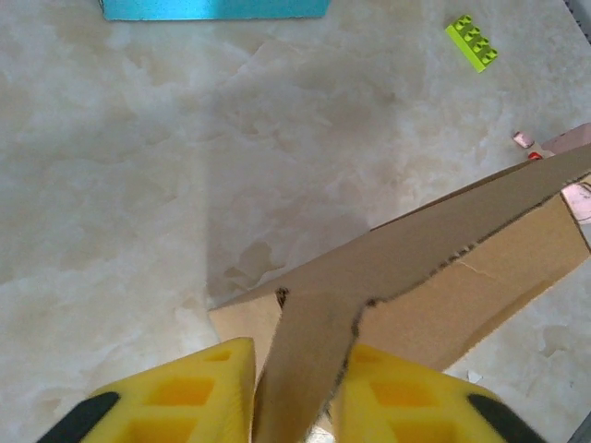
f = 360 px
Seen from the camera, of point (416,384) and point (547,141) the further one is point (547,141).
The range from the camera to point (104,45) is 272 millimeters.
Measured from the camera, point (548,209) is 167 millimeters away.
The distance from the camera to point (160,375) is 71 millimeters.
